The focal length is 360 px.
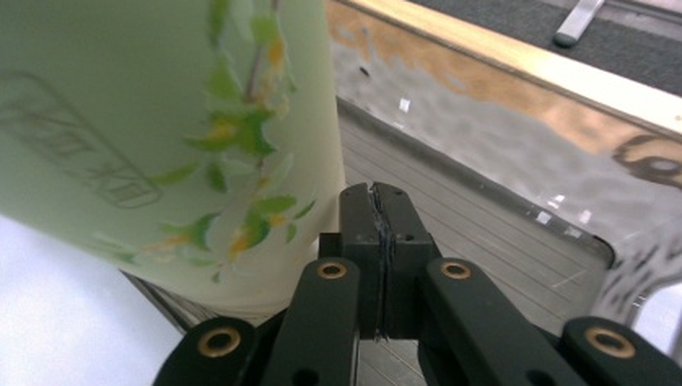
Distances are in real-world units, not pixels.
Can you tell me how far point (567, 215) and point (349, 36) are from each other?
149mm

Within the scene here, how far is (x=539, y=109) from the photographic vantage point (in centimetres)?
14.9

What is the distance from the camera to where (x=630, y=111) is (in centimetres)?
12.9

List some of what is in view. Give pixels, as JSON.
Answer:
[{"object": "green bottle", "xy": [158, 119]}]

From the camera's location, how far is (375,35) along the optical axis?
0.177m

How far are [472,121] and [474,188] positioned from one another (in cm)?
4.1

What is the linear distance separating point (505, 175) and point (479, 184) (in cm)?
1.5

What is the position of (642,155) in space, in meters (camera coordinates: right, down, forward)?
(0.116, -0.015, 0.136)

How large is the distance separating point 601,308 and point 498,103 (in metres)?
0.107

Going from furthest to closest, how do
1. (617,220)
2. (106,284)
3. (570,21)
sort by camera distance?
(570,21) > (106,284) > (617,220)

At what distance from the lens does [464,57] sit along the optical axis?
0.153m

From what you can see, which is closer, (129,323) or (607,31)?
(129,323)

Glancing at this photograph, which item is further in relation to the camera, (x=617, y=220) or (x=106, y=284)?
(x=106, y=284)

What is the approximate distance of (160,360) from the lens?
0.567 ft

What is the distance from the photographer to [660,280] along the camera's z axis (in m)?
0.134

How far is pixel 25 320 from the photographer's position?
18.8cm

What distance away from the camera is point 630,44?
1.078 meters

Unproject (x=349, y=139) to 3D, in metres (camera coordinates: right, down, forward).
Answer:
(0.005, -0.034, 0.225)
